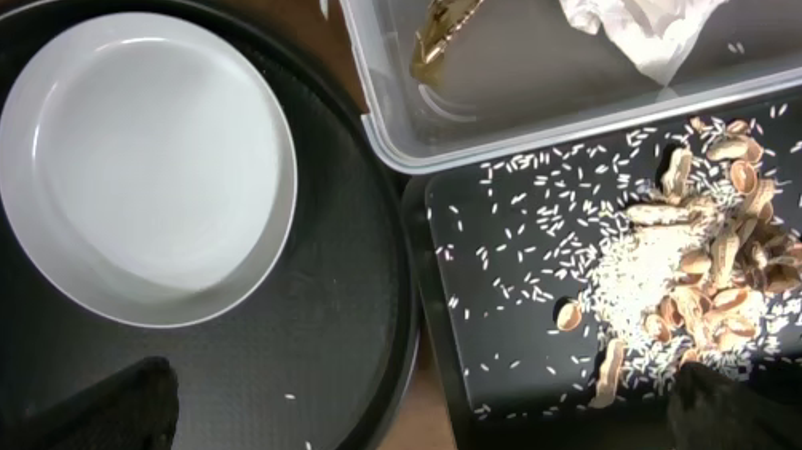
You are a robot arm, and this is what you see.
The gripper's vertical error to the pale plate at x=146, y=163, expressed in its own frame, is 45 mm down.
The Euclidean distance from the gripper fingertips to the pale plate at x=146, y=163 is 293 mm.
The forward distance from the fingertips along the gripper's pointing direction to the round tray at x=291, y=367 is 188 mm.
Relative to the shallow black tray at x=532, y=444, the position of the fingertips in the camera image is higher.
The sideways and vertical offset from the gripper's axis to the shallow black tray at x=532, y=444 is 69 mm to the right and 201 mm down.
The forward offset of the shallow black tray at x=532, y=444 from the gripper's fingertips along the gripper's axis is 155 mm.
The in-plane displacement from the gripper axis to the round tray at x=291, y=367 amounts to 85 mm to the left and 170 mm down.
